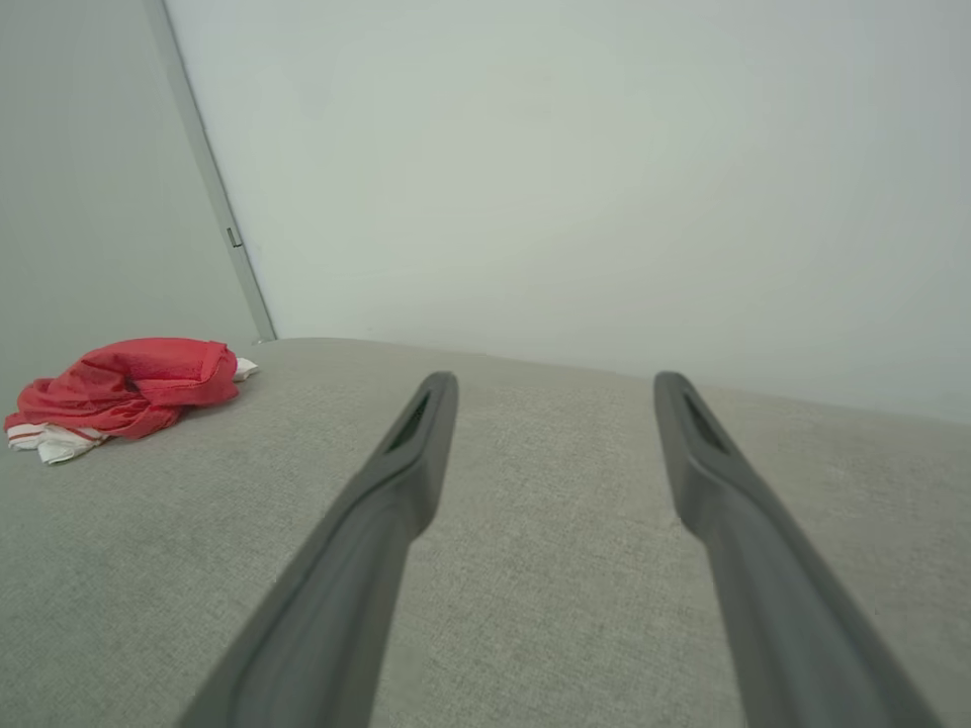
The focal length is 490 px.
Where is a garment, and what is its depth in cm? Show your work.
Position in the image: (121, 395)
Edge pixels: (113, 344), (142, 436)
Span in pixels = √((142 - 113)² + (436 - 344)²) = 96 px
Real span ≈ 8.5 cm
Distance from the camera = focal length · real span / span in pixels = 490 · 8.5 / 96 = 43.4 cm
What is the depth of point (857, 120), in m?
0.459
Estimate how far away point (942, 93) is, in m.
0.424
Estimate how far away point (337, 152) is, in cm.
74.6
